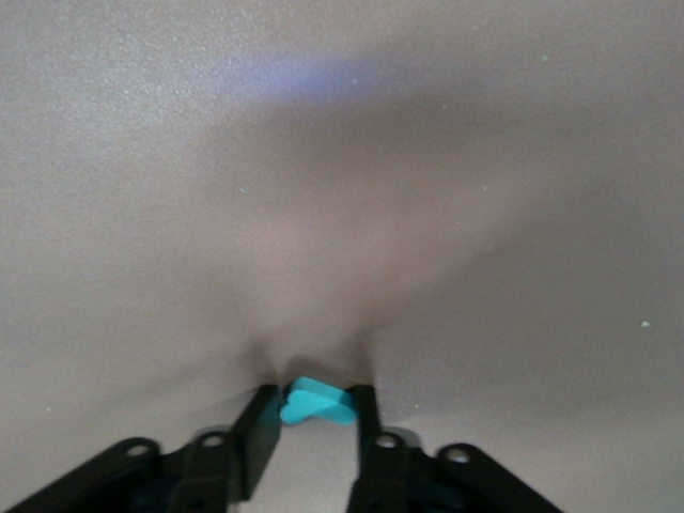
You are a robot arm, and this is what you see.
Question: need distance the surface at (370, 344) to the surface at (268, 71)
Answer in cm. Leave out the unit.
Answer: 9.5

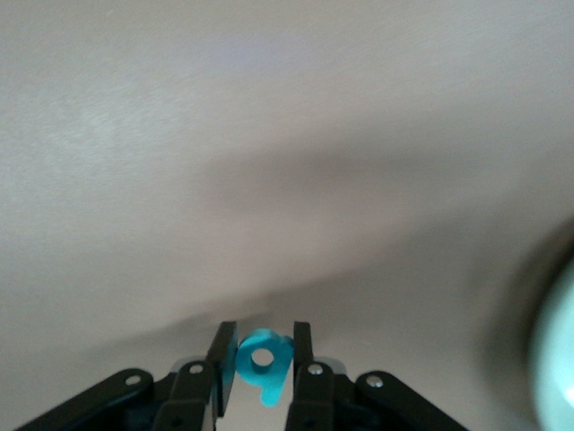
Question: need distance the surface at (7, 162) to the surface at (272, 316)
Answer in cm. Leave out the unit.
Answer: 15.1

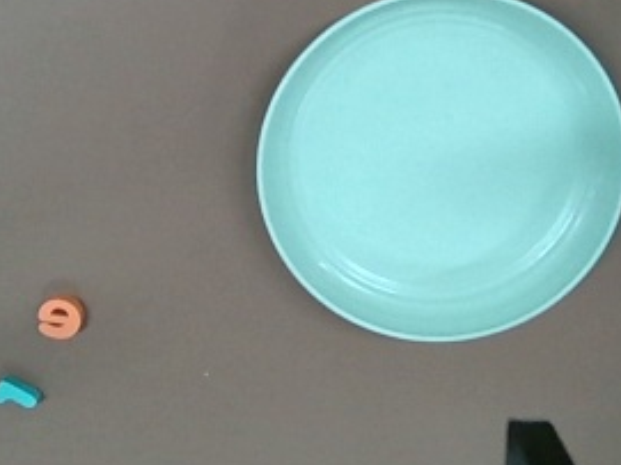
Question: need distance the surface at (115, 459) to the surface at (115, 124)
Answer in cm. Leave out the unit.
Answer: 21.7

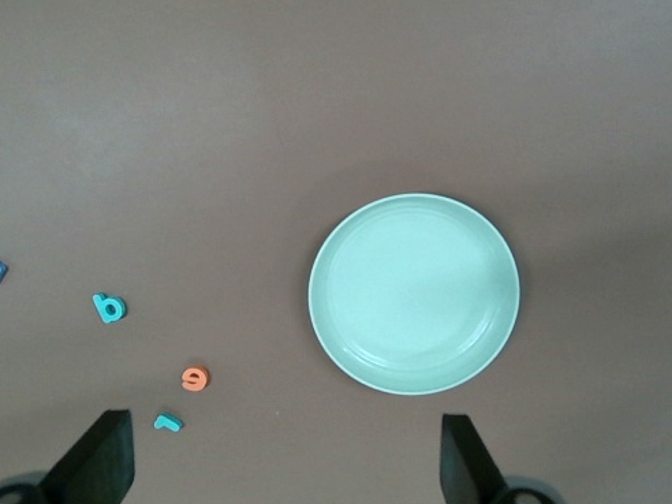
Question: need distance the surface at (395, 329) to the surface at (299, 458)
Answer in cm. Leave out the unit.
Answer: 17.7

